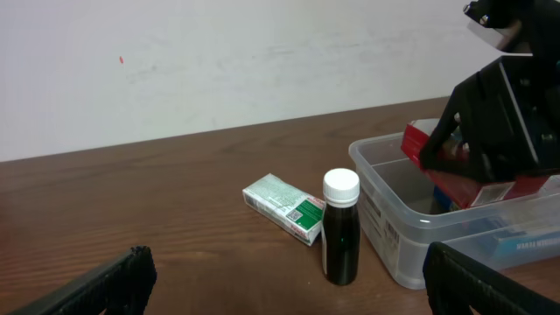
Q1. As the wrist camera sees it, which direction, right or left, takes the gripper away from contact with the shiny dark bottle located at (x=341, y=182)?
A1. Left.

Q2. With the camera turning rightward, would whatever is at the centre of the current view leave the shot earlier or later than the container located at (x=504, y=232)?
A2. Earlier.

